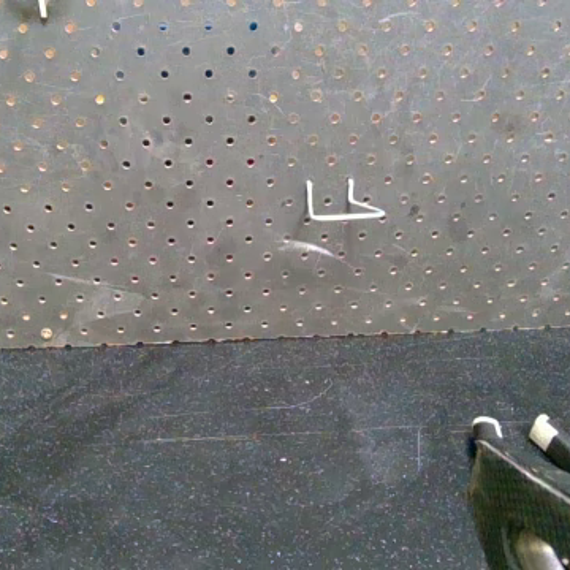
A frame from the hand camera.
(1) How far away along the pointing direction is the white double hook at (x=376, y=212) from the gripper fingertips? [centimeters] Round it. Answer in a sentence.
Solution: Along the tool axis, the white double hook at (x=376, y=212) sits beyond the tool tip by 26cm.
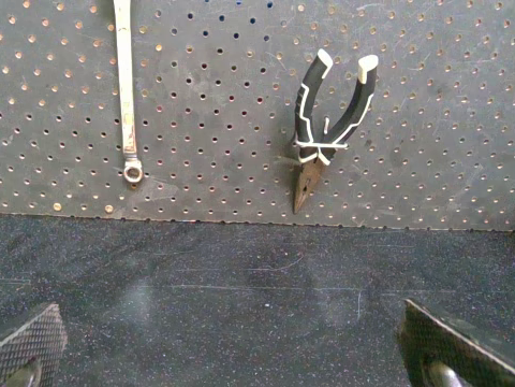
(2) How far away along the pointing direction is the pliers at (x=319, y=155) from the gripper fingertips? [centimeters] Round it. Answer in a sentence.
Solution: Along the tool axis, the pliers at (x=319, y=155) sits beyond the tool tip by 23cm.
